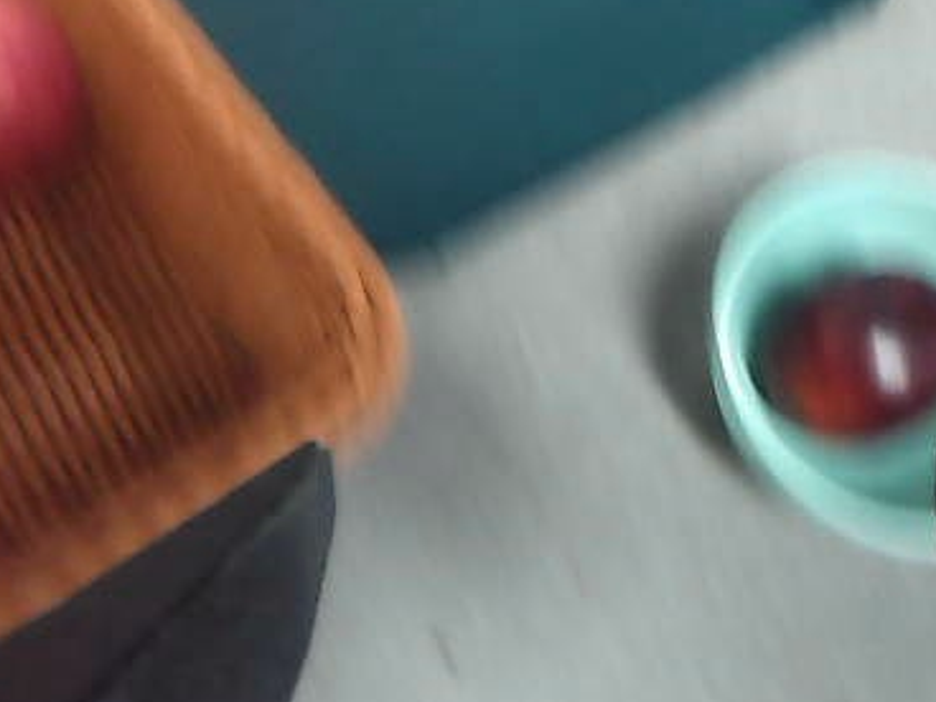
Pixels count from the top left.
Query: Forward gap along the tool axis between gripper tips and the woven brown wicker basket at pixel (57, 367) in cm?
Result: 19 centimetres
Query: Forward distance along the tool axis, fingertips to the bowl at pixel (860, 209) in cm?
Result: 26 centimetres
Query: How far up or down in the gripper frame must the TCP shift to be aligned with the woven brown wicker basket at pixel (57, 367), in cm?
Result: Down: 9 centimetres
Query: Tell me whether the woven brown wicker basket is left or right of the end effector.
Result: Left
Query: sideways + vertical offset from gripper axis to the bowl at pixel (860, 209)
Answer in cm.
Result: Right: 7 centimetres, down: 7 centimetres
